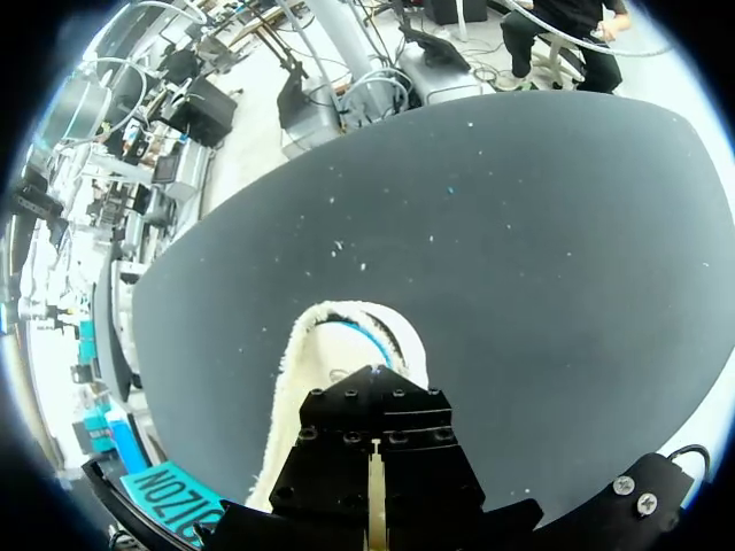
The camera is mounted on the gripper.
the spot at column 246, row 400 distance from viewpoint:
0.191 metres
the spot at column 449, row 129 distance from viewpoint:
0.155 metres
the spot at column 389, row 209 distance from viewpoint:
0.164 metres
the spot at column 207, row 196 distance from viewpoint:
1.410 metres
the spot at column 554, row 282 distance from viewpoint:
0.124 metres
